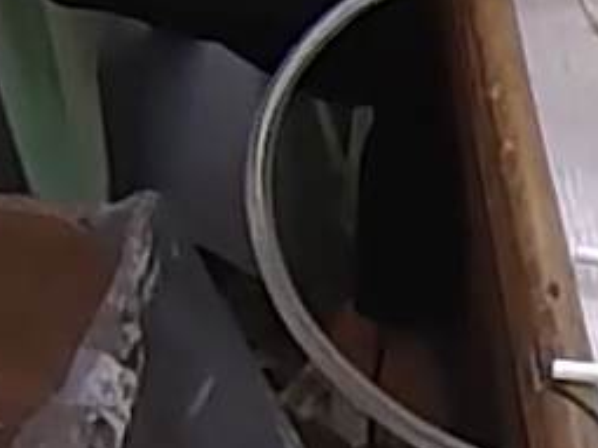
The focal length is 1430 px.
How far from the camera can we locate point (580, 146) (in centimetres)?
53.6

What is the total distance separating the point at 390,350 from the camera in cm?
116.2

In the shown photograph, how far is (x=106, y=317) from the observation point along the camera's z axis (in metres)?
0.799

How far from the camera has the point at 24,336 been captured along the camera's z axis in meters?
0.992

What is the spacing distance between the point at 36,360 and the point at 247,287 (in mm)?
230

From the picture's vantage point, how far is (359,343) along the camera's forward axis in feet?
3.860

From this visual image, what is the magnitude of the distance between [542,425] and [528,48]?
0.574 feet

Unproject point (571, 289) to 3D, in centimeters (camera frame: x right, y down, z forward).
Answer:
(9.2, 2.3, 48.1)

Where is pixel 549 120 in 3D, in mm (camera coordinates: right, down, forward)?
(98, -40, 552)

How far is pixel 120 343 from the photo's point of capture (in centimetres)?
78.8

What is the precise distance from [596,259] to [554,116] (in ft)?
0.286

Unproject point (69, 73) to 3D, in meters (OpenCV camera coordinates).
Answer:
(-0.188, -0.125, 1.216)

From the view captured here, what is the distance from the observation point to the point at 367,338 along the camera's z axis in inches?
46.21

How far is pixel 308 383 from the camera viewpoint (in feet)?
3.960

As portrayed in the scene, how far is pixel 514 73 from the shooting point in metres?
0.550

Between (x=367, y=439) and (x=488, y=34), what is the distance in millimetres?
667
